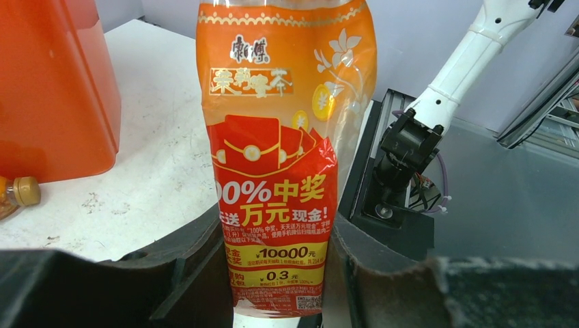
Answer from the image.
the surface at (292, 79)-the surface at (145, 227) closer to camera: surface at (292, 79)
the surface at (305, 44)-the surface at (85, 104) closer to camera: surface at (305, 44)
the surface at (465, 107)-the surface at (336, 146) closer to camera: surface at (336, 146)
camera-to-surface at (111, 137) distance (inches): 18.7
the surface at (292, 79) / the surface at (145, 227) distance (inches): 16.6
3D dist the surface at (336, 146) to the surface at (305, 44) (inches): 1.2
